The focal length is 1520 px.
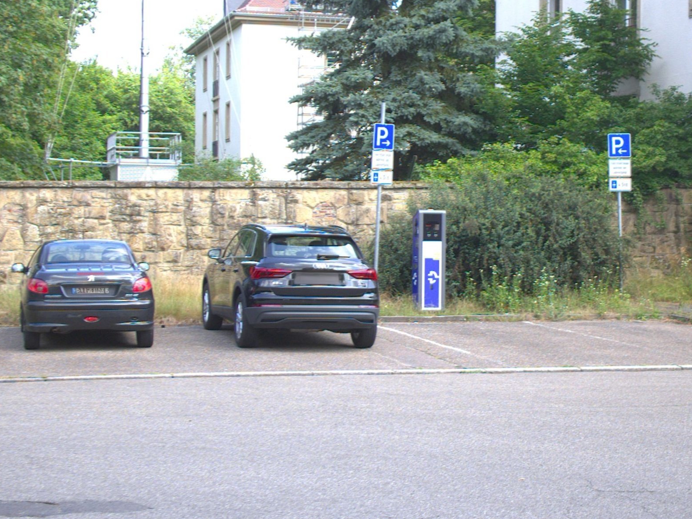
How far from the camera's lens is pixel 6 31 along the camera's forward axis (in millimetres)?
37061

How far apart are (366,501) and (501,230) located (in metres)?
17.3

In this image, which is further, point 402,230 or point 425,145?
point 425,145

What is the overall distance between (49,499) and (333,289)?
11.2 meters

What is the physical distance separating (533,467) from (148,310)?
10454 millimetres

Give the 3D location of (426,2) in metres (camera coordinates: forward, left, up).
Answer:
(30.26, -1.60, 5.10)

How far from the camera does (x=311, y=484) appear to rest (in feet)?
28.0

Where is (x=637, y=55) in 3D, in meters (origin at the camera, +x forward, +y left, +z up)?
(31.41, -6.05, 4.20)

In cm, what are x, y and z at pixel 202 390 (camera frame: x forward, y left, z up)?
(1438, 136, -123)

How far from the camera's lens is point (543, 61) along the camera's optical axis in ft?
98.0

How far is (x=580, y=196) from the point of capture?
84.2 ft

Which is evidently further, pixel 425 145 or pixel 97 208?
pixel 425 145

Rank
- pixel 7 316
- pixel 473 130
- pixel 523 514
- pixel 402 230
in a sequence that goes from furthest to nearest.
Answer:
pixel 473 130, pixel 402 230, pixel 7 316, pixel 523 514

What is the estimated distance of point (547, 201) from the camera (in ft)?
83.0

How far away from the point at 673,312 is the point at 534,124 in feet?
18.3

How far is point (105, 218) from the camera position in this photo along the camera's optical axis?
26450mm

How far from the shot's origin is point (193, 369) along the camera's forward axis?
55.4ft

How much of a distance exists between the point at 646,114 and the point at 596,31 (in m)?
2.66

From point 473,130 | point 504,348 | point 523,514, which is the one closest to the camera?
point 523,514

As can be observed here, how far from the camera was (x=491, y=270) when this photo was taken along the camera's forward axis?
1000 inches

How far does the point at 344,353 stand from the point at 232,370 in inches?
91.3

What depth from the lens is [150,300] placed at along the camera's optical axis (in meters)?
19.0

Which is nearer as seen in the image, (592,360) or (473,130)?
(592,360)
